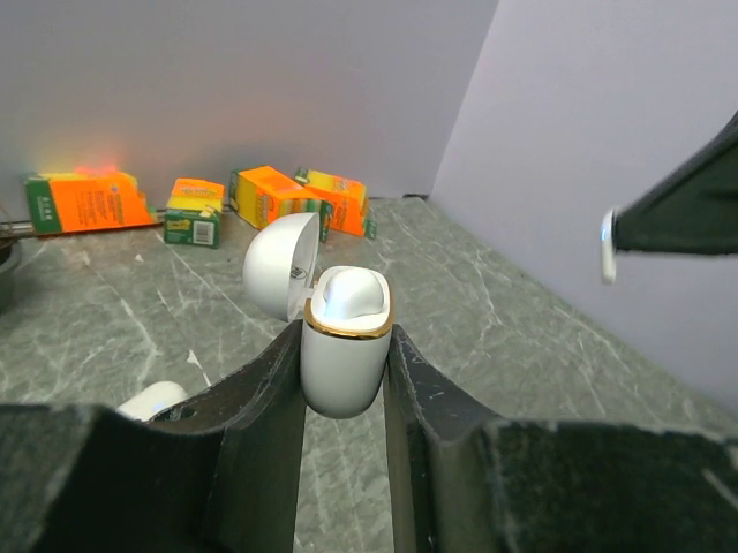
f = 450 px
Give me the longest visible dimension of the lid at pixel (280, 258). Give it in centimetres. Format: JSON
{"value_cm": 3}
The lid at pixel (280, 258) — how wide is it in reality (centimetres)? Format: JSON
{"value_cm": 2}
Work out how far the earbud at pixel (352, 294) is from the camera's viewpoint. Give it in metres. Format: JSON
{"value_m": 0.11}
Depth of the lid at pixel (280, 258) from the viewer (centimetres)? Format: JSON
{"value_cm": 13}
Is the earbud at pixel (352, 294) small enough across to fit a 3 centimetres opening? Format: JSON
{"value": true}
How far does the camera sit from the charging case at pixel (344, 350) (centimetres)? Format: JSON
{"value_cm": 11}
